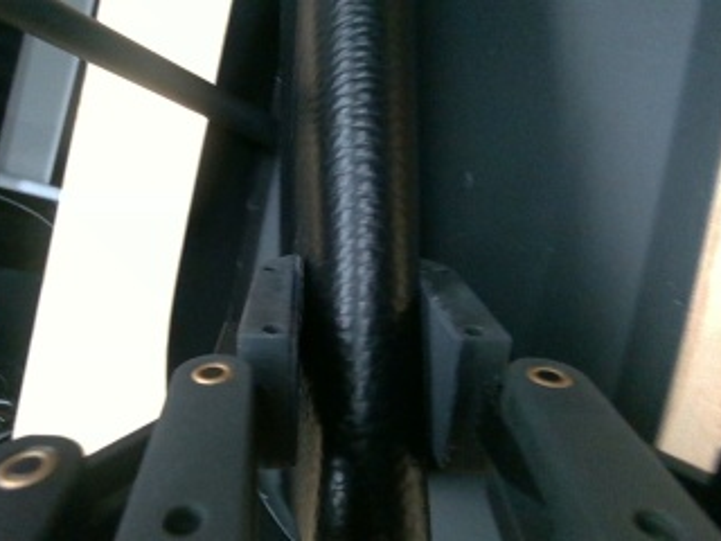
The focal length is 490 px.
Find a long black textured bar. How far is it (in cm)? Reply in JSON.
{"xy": [352, 109], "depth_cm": 11.0}
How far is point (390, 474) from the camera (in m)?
0.086
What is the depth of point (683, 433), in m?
0.107
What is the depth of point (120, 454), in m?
0.066
